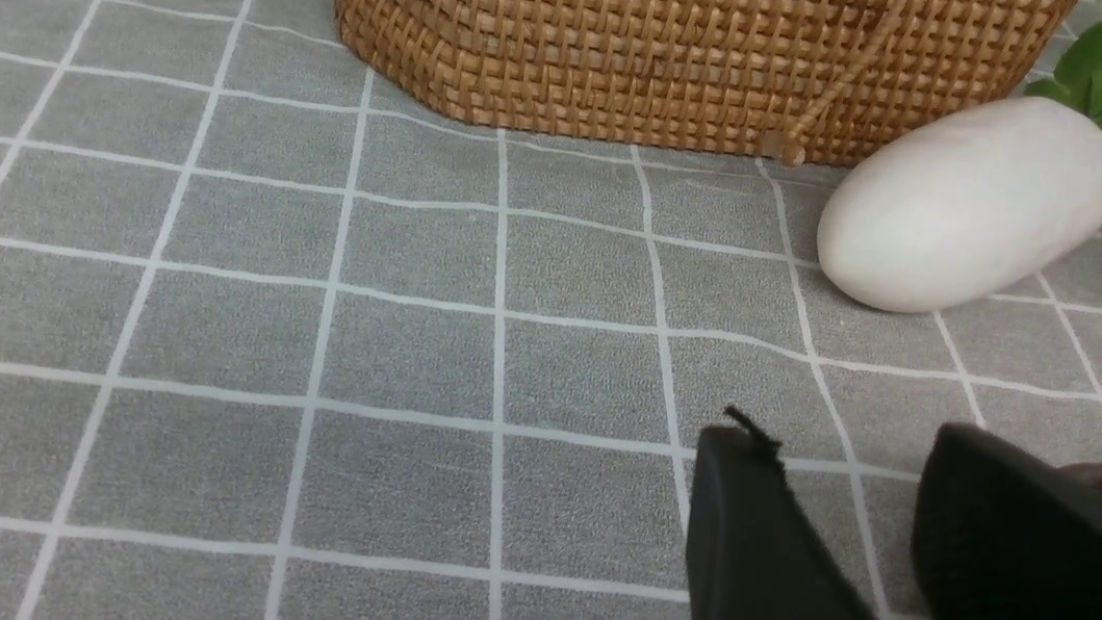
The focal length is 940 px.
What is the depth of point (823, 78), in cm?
32.3
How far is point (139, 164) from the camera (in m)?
0.282
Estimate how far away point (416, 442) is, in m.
0.236
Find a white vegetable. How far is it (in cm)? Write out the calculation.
Pixel: (984, 195)
Edges: (931, 124), (1002, 287)
Span in pixels = sqrt((1002 - 931)**2 + (287 - 124)**2) = 178 px
Physical span ~ 5.5 cm
Distance from the camera = focal length * physical span / span in pixels = 940 * 5.5 / 178 = 29.0 cm
